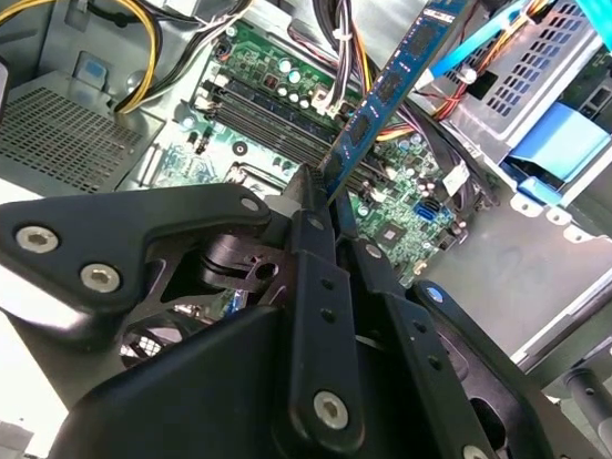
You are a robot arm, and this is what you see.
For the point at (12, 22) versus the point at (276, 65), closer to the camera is the point at (12, 22).
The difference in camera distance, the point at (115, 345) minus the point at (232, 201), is -3.9 centimetres.
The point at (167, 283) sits 10.7 centimetres from the camera.
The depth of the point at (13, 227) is 7.0 centimetres.
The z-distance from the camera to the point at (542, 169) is 20.9 centimetres.
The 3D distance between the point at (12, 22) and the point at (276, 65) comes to 16.5 centimetres.
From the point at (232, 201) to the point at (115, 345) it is 4.9 centimetres.
